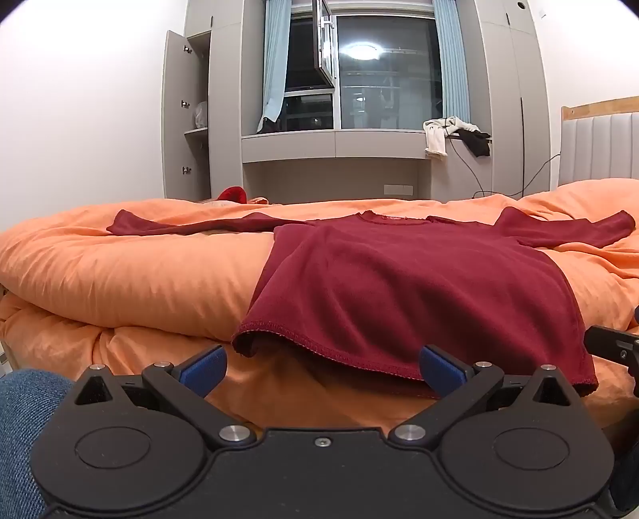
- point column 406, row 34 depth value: 2182 mm
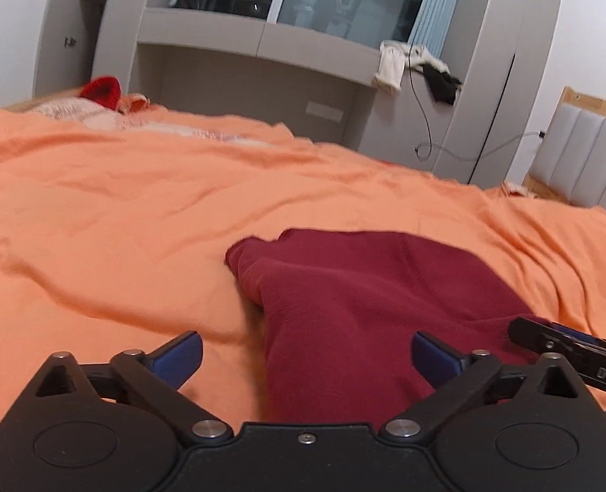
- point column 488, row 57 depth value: 1463 mm
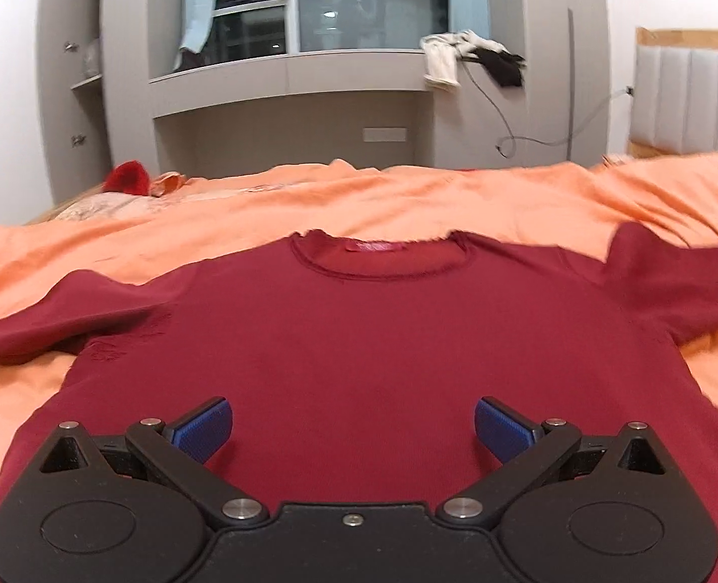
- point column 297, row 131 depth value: 2070 mm
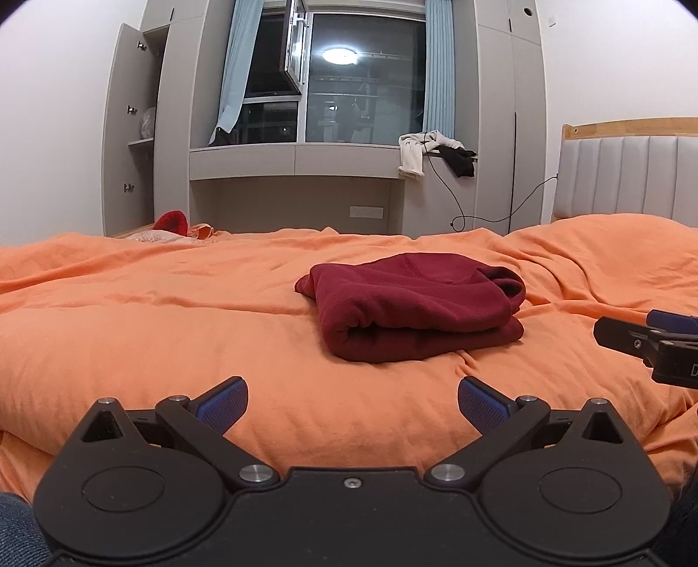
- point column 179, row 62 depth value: 1461 mm
